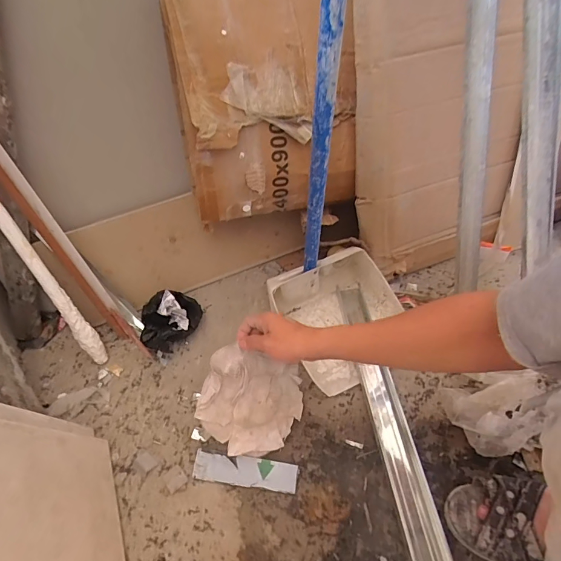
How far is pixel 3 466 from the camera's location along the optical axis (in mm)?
436

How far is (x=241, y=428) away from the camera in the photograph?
0.565 m

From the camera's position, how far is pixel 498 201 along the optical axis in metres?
0.780

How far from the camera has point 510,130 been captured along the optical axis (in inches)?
28.10

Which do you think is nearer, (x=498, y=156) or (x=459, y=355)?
(x=459, y=355)

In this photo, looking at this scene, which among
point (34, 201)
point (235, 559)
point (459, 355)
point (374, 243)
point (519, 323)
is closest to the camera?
point (519, 323)

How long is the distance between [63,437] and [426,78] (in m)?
0.782

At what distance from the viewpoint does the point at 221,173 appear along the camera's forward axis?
65.0cm

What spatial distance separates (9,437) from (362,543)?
48.0cm

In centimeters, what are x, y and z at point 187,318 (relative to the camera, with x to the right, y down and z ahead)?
(-17.7, 7.4, 71.8)

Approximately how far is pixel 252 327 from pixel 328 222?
0.327m

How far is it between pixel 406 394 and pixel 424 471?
4.89 inches

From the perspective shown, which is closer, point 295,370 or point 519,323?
point 519,323

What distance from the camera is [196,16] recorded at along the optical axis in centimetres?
61.3

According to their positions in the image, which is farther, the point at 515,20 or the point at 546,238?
the point at 515,20

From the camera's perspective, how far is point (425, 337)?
1.338 ft

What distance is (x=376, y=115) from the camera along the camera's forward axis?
0.632 metres

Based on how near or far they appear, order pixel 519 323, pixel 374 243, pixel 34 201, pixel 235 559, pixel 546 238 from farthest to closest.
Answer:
pixel 374 243 > pixel 34 201 > pixel 546 238 > pixel 235 559 > pixel 519 323

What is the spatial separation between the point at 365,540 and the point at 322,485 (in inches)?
3.57

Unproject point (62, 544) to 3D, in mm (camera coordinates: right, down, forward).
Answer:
(-260, 315, 432)

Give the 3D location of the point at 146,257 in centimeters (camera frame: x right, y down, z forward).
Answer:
(-27.3, -4.6, 77.3)

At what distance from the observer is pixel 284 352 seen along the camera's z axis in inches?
19.55

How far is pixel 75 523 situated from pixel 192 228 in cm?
54.7
